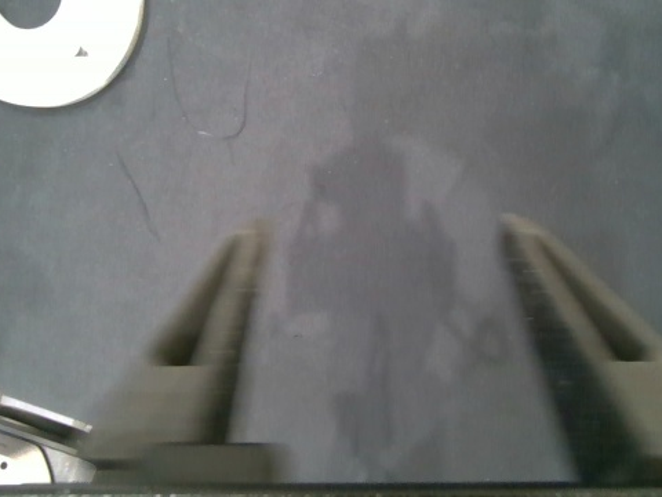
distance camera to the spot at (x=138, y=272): 30.6 centimetres.
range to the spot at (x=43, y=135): 29.1 centimetres.
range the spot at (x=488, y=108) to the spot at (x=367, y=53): 8.0 centimetres.
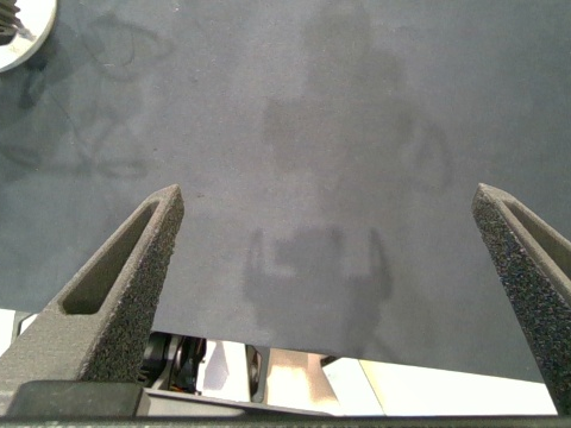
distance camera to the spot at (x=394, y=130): 33.7 centimetres.
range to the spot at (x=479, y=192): 12.1 centimetres.
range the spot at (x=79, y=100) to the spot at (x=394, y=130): 28.4 centimetres.
